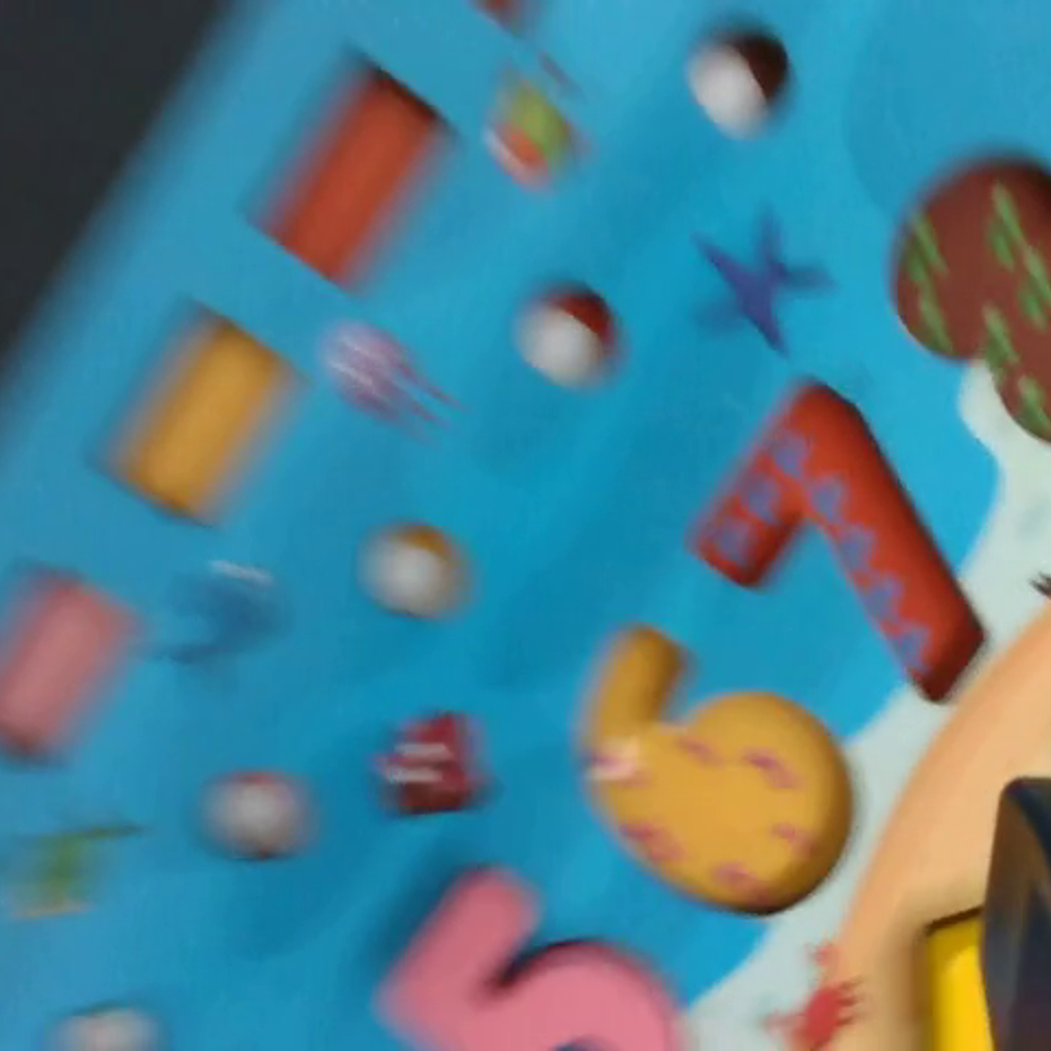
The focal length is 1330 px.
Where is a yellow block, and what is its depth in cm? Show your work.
Pixel: (191, 436)
Edge pixels: (151, 499), (250, 340)
Size in the image = √((250 - 151)² + (499 - 340)²) = 187 px
Real size ≈ 2.6 cm
Distance from the camera = focal length × real size / size in the image = 1330 × 2.6 / 187 = 18.5 cm
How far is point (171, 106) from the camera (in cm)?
18.1
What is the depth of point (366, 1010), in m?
0.19
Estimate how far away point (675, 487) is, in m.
0.18
